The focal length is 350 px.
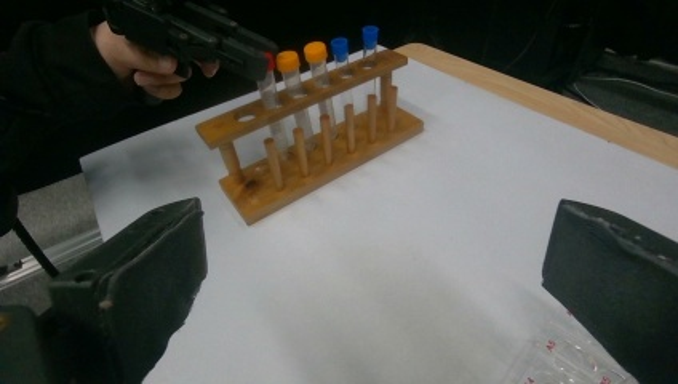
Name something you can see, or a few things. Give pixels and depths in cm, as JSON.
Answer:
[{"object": "wooden rack", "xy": [320, 152], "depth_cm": 39.0}]

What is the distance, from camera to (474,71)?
57.5 cm

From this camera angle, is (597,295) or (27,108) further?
(27,108)

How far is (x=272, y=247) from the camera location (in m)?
0.32

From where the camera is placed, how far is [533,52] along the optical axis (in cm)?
142.0

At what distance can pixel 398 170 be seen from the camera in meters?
0.38

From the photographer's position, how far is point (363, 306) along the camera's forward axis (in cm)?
26.9

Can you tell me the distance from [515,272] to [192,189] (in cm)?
32.8

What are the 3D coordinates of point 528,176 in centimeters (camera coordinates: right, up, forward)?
(19.7, 1.5, 36.0)

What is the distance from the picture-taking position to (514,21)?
138.9 cm

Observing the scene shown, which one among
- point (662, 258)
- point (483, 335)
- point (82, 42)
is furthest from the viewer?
point (82, 42)

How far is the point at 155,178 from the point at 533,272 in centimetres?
39.7

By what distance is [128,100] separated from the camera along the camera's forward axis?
340 mm

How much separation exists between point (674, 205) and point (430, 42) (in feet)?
4.72

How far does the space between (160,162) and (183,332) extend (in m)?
0.24

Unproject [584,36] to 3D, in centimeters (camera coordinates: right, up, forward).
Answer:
(98.9, 62.5, 138.6)

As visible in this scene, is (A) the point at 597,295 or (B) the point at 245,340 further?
(B) the point at 245,340

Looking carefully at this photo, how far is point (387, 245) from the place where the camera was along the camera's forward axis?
30.9 cm
